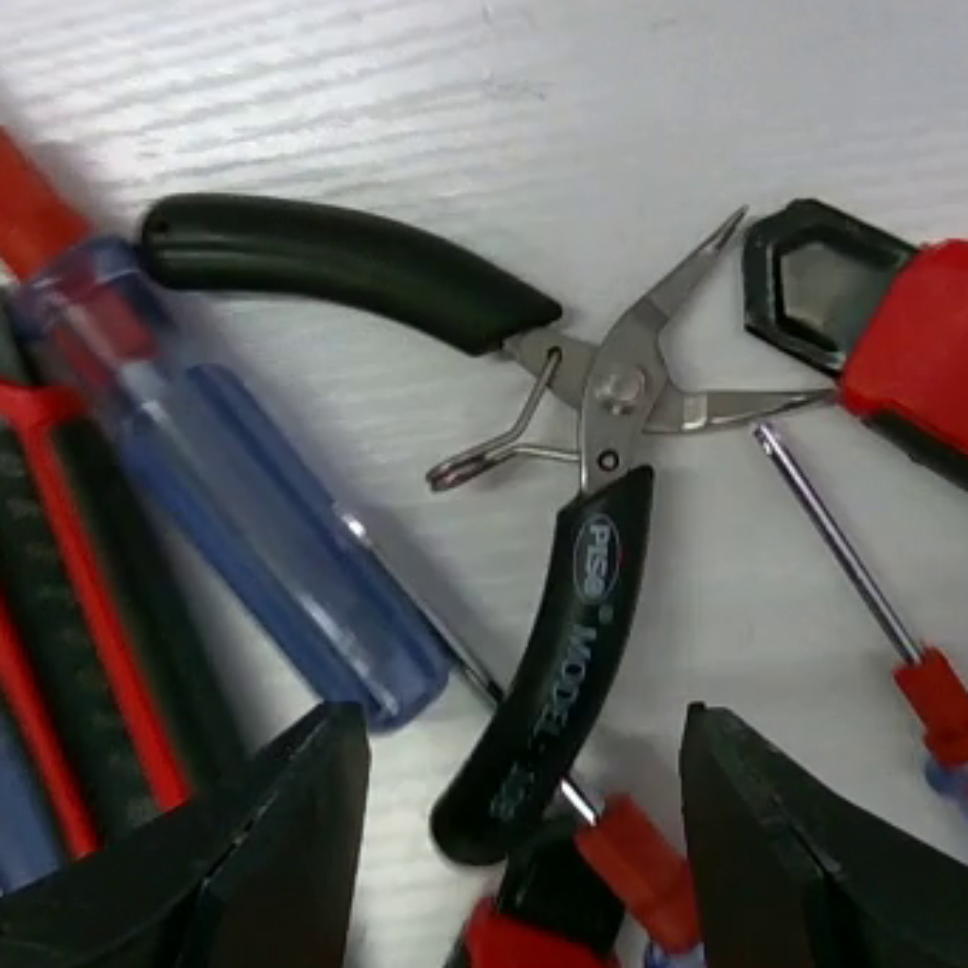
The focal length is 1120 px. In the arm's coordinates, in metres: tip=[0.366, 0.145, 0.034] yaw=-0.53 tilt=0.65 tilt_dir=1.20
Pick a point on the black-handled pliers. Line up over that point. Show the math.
Black-handled pliers: at (373, 265)
Where the gripper would land: (522, 720)
Error right in the picture ≈ -0.021 m
Error up in the picture ≈ 0.062 m
Picture right, in the arm's axes = (cos(yaw), sin(yaw)) = (cos(-0.53), sin(-0.53)) = (0.863, -0.506)
Picture up, in the arm's axes = (-sin(yaw), cos(yaw)) = (0.506, 0.863)
Move = error right × picture right + error up × picture up = -0.021 × (0.863, -0.506) + 0.062 × (0.506, 0.863) = (0.013, 0.064) m
New position = tip + move = (0.366, 0.145) + (0.013, 0.064) = (0.379, 0.209) m
Distance to move = √(0.013² + 0.064²) = 0.065 m
Lined up before moving (within 0.02 m)? 0.065 ≥ 0.02, so no
